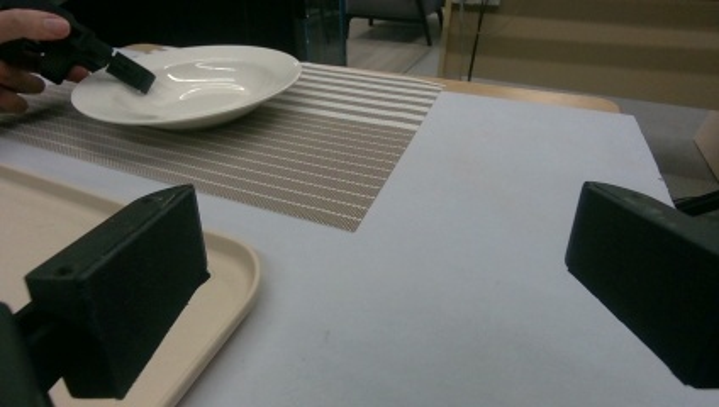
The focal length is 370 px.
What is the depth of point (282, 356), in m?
0.167
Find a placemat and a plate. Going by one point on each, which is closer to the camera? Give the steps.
Placemat: at (300, 160), depth ≈ 30.5 cm
Plate: at (216, 80), depth ≈ 42.6 cm
Compare the depths: 30.5 < 42.6
Closer to the camera: placemat
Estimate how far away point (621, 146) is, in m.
0.317
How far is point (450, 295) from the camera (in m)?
0.193
